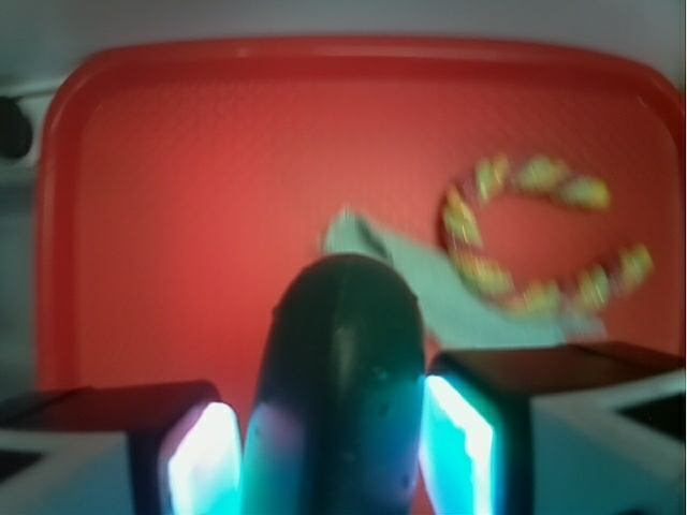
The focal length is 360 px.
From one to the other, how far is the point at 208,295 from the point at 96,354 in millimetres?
78

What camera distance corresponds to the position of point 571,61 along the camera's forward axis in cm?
17.9

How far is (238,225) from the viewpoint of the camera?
7.66 inches

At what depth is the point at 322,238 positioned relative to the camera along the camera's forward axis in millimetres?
193

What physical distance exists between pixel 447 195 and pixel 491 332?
75 millimetres

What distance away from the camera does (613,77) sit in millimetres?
182

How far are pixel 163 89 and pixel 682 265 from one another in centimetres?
31.8

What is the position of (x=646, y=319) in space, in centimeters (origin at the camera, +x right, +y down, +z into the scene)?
(18.5, 3.3, 18.8)

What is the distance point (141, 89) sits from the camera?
0.638 ft

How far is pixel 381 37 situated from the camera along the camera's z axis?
18.2 cm

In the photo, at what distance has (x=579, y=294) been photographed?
180 mm

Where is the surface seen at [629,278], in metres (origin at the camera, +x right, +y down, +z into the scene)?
(0.162, 0.008, 0.177)

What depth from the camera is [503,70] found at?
183 millimetres

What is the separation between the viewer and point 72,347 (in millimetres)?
197

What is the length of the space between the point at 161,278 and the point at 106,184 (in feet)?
0.207

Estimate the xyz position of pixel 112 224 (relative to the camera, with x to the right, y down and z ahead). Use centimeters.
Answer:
(-12.2, -2.2, 19.8)

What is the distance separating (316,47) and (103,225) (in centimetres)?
15.4
